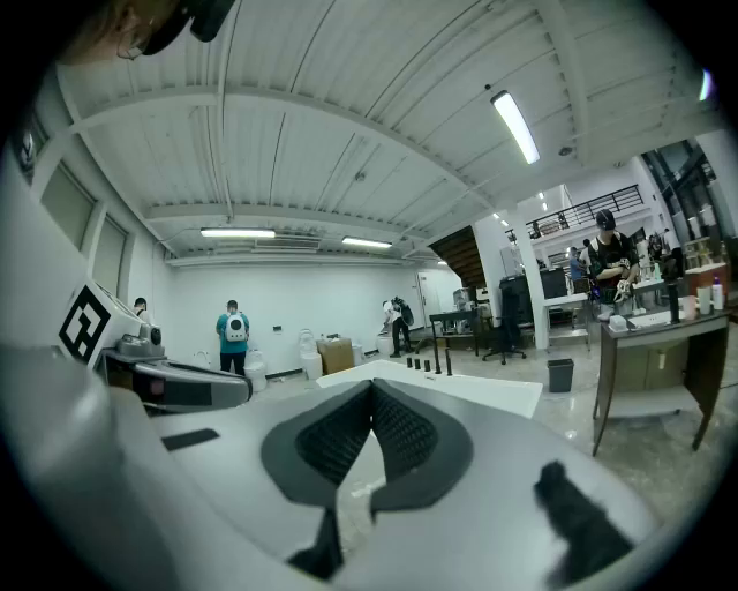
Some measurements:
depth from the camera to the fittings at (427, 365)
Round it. 4 ft
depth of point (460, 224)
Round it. 11 ft
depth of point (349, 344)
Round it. 12 ft
